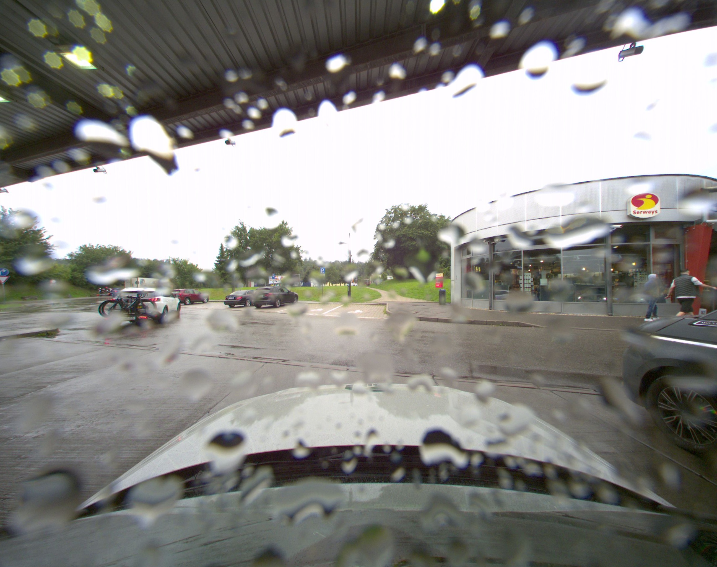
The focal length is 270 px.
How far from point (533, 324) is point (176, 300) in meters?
16.2

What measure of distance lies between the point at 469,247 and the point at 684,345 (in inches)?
550

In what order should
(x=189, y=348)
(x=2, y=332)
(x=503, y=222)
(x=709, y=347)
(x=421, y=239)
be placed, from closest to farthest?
(x=709, y=347) < (x=189, y=348) < (x=2, y=332) < (x=503, y=222) < (x=421, y=239)

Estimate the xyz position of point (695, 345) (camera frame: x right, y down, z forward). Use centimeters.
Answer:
(290, 54, 234)

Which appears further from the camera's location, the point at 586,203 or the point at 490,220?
the point at 490,220

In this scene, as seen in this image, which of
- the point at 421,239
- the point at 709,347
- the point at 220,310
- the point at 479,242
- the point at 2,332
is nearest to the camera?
the point at 709,347

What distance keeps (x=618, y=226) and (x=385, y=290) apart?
2526 centimetres

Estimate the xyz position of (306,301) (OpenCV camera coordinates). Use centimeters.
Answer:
(-552, 181, 2577)

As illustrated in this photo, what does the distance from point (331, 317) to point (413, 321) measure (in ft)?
14.3

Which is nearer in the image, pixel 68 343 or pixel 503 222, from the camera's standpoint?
pixel 68 343

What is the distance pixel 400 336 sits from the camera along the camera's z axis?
771 cm

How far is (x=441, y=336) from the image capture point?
7.67m

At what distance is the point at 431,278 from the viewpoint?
131 feet

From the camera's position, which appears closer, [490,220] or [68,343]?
[68,343]

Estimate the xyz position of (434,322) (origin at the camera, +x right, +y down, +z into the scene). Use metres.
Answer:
(2.77, 1.56, 10.45)

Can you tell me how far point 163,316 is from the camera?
11420 mm

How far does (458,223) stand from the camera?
1616cm

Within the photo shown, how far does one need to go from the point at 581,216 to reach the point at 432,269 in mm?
29233

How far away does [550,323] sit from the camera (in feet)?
30.9

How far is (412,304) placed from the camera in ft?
57.8

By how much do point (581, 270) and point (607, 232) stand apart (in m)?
11.3

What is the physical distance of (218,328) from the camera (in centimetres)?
980

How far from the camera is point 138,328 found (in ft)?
33.3
